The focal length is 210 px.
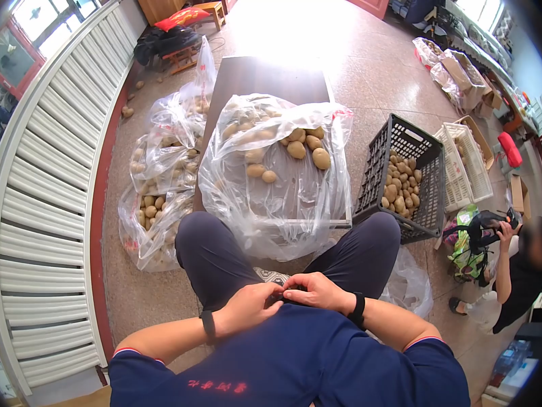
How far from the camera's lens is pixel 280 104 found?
69.2cm

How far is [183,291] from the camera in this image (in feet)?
2.726

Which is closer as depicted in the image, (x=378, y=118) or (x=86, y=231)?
(x=86, y=231)

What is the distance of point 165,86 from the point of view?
1.152 m

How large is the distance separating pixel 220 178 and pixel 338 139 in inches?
17.46

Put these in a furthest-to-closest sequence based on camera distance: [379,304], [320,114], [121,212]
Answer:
[121,212]
[320,114]
[379,304]

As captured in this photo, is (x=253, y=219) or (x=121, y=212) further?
(x=121, y=212)

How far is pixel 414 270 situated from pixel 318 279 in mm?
710

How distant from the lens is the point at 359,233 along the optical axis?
484mm

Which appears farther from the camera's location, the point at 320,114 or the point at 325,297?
the point at 320,114

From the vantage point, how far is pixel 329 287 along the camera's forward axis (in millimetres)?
373

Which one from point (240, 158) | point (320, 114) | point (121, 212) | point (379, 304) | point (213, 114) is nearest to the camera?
point (379, 304)

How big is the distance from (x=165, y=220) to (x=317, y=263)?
2.011 ft

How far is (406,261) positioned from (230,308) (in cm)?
84.9

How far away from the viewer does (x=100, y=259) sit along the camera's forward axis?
31.09 inches

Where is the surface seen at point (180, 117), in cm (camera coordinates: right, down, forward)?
(-43.4, -42.2, 87.8)

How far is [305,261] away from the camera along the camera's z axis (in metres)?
0.869

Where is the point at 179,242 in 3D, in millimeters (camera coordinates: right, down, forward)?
(-214, 91, 451)

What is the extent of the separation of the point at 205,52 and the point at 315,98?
524 millimetres

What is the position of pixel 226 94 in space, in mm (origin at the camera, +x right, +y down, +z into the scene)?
(-182, -463, 785)

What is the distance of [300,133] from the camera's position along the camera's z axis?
0.672m

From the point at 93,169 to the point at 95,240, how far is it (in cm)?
36.4

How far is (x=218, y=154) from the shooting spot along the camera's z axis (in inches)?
23.36
